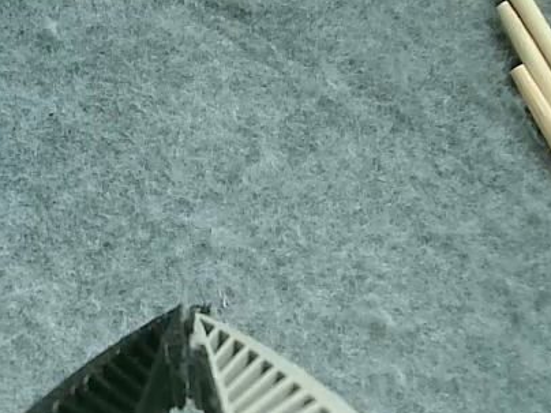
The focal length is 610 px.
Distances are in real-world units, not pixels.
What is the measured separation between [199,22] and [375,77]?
0.06 meters

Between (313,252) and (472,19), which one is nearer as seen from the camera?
(313,252)

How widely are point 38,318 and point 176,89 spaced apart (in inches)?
3.10

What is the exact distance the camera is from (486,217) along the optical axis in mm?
187

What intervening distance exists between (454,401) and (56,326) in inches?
4.48

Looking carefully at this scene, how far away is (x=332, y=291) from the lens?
0.18 m

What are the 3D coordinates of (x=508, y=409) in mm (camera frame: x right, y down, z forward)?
(64, 57, 176)

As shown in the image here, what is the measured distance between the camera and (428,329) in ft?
0.59

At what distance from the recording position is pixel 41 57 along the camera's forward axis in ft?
0.60

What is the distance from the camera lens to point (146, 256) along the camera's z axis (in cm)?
17.5

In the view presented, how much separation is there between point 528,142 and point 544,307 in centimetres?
4.9

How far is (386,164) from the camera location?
0.19 m

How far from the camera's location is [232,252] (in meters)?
0.18

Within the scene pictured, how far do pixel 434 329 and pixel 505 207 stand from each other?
42 mm

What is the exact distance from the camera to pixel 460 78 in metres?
0.20

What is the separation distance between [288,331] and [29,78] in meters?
0.11

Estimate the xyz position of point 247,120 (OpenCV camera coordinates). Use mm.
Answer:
(-8, -26, 186)

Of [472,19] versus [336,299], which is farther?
[472,19]

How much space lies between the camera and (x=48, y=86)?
7.19 inches

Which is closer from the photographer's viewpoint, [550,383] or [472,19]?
[550,383]

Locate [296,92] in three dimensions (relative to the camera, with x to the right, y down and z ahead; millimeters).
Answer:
(6, -34, 189)
